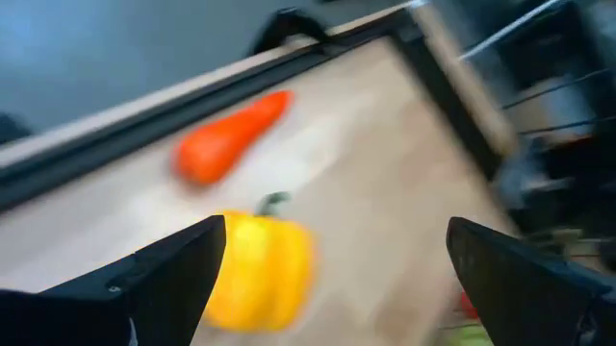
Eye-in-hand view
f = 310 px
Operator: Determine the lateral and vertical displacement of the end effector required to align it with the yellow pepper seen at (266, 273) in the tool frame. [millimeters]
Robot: left by 37 / down by 63
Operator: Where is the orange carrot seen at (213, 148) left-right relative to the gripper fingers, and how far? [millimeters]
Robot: left by 82
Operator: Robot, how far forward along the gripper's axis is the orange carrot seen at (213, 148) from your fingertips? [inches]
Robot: 4.8
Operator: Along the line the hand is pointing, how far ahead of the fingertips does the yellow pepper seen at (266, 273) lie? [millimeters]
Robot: 59
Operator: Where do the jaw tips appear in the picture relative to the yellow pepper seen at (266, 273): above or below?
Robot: above
